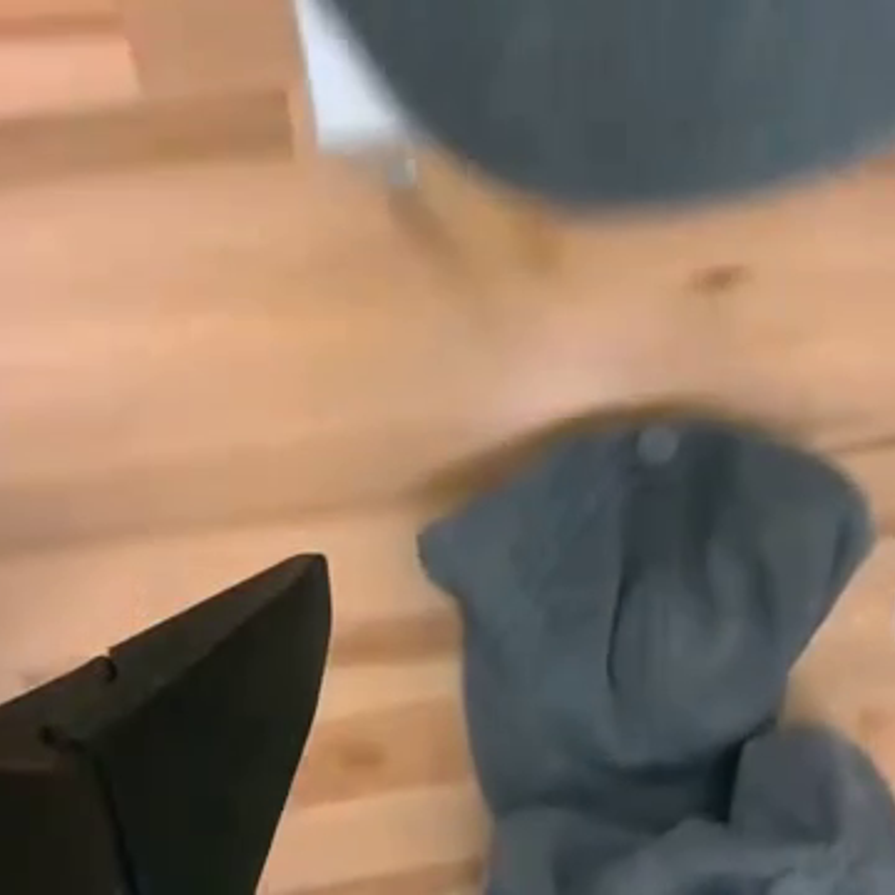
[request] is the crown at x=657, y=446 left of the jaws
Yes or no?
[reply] no
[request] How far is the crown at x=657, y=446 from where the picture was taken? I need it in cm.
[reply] Maybe 36.5 cm.
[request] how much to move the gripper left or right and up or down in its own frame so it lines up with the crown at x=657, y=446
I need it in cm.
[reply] It's 3.6 cm to the right and 6.5 cm down.
